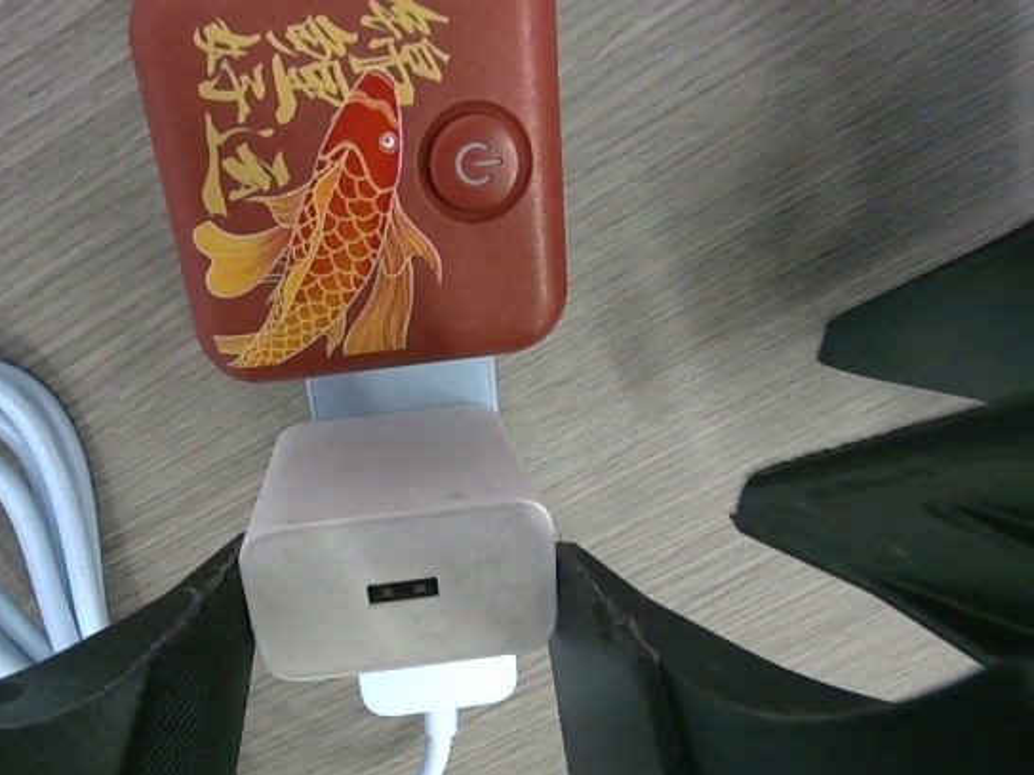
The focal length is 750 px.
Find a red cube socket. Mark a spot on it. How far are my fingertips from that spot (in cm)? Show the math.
Where the fingertips would meet: at (409, 552), depth ≈ 14.9 cm
Red cube socket: at (358, 151), depth ≈ 10.0 cm
Forward = object depth - fingertip depth = 10.0 - 14.9 = -4.9 cm
Right of the fingertips ≈ -0.6 cm
Down from the fingertips ≈ -6.0 cm
Distance = sqrt(forward^2 + right^2 + down^2) = sqrt((-4.9)^2 + (-0.6)^2 + (-6.0)^2) = 7.8 cm
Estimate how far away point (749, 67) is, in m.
0.18
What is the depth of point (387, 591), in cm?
12.9
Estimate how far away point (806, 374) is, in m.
0.21
